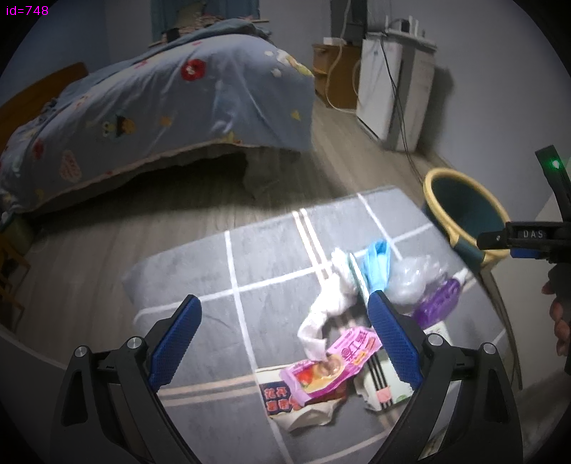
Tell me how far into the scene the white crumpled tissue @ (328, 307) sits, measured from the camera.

24.4 cm

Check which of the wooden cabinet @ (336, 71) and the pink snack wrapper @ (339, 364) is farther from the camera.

The wooden cabinet

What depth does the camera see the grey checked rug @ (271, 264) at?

31.2 cm

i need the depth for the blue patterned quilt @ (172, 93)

48.3 cm

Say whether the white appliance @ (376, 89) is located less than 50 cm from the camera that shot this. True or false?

False

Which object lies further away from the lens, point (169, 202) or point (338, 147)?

Point (338, 147)

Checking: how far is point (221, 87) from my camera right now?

49.3 cm

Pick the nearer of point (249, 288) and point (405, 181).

Point (249, 288)

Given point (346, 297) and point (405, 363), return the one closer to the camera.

Point (405, 363)

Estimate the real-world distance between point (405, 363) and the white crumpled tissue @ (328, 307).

18.4 cm

